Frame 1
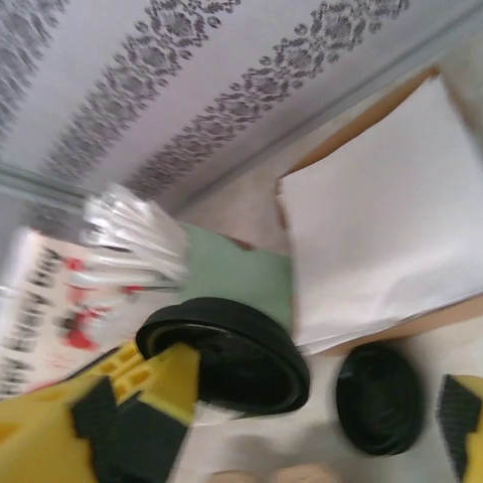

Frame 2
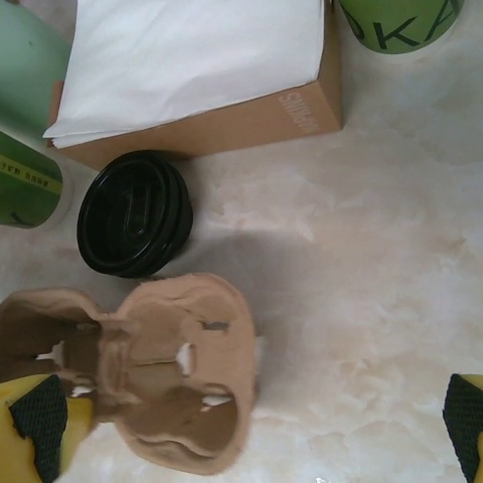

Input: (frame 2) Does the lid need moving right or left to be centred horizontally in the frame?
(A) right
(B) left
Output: A
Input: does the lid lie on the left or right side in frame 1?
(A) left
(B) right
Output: B
